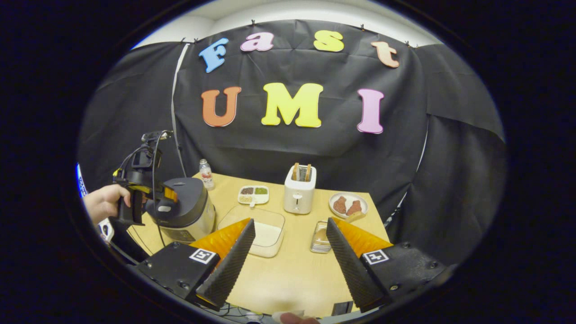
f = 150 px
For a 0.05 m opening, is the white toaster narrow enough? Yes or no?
no
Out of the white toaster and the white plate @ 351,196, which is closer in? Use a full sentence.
From the camera's viewpoint, the closer of the white toaster and the white plate @ 351,196 is the white toaster.
